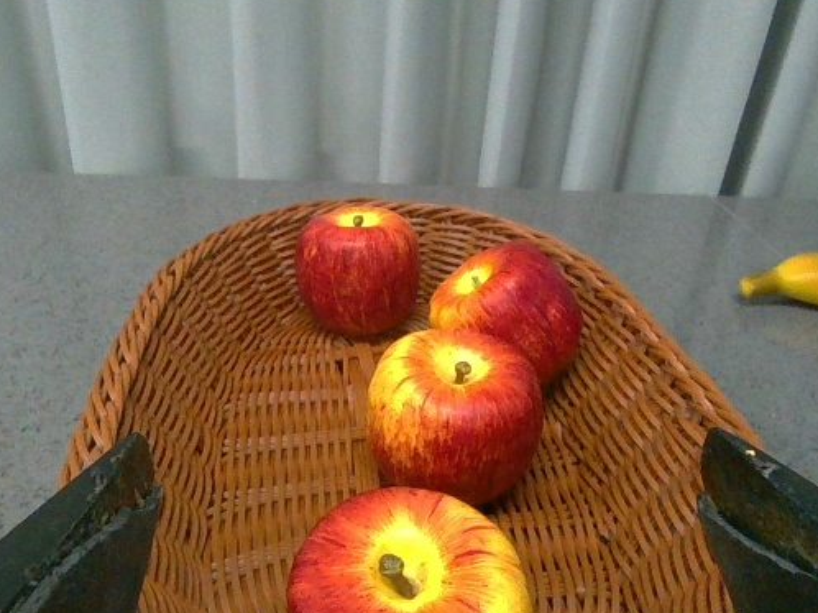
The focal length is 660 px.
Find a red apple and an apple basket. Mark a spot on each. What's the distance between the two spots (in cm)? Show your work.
Red apple: pixel (358, 250), depth: about 34.0 cm
Apple basket: pixel (245, 398), depth: about 33.4 cm
Difference in the image plane: about 9.5 cm
Depth difference = 34.0 - 33.4 = 0.6 cm
Straight-line distance = sqrt(difference in the image plane^2 + depth difference^2) = sqrt(9.5^2 + 0.6^2) = 9.5 cm
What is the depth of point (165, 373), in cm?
29.3
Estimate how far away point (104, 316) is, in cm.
42.1
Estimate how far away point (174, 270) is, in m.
0.34
